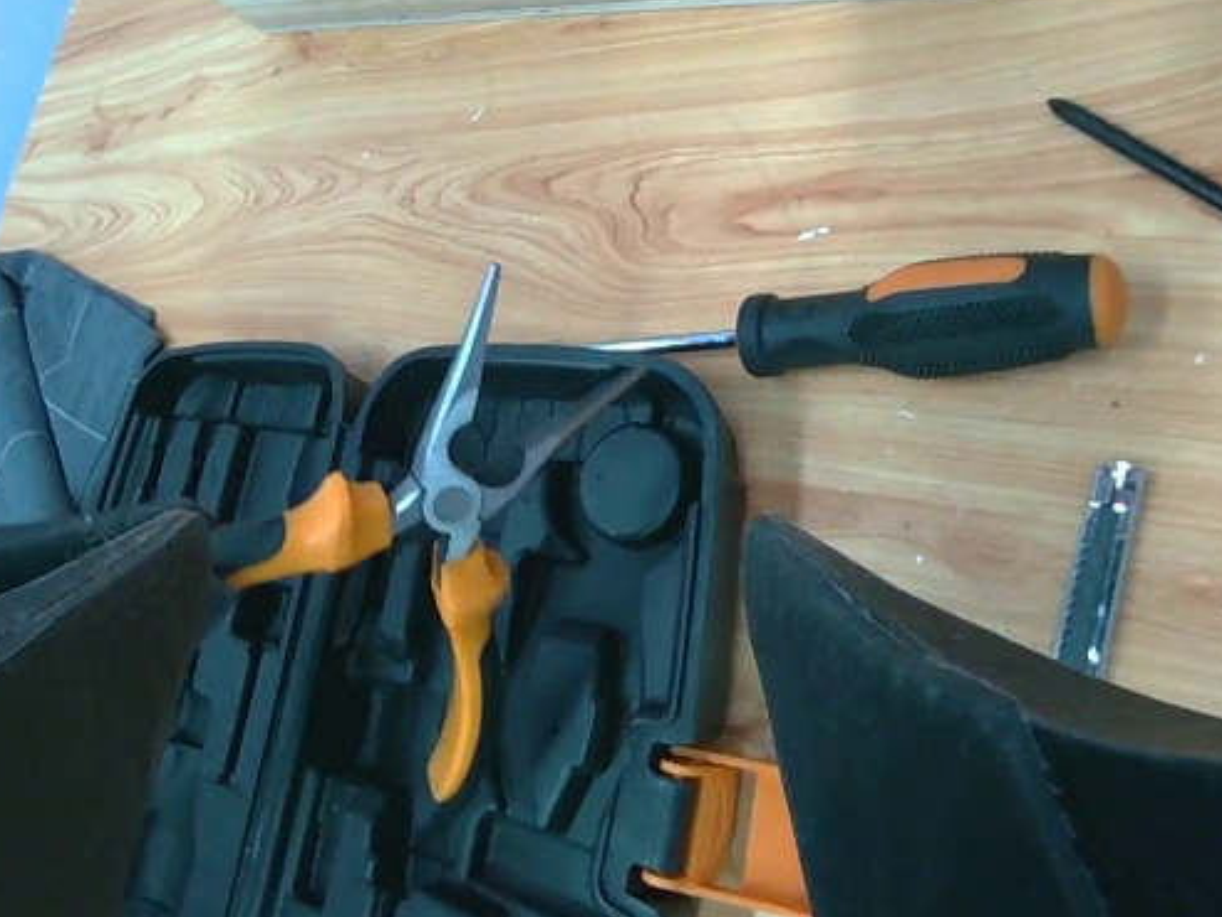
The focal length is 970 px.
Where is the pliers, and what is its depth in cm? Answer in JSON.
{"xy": [348, 521], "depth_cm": 22.0}
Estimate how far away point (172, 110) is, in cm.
55.4
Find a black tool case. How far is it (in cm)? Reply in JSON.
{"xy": [303, 886], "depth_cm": 31.7}
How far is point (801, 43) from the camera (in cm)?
32.0
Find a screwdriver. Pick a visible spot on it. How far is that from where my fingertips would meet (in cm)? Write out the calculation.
Where the fingertips would meet: pixel (471, 541), depth ~ 14.9 cm
Screwdriver: pixel (958, 315), depth ~ 23.9 cm
Forward = object depth - fingertip depth = 23.9 - 14.9 = 9.0 cm
Right of the fingertips ~ 11.7 cm
Down from the fingertips ~ -4.4 cm
Distance = sqrt(forward**2 + right**2 + down**2) = sqrt(9.0**2 + 11.7**2 + (-4.4)**2) = 15.4 cm
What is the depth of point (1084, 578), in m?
0.230
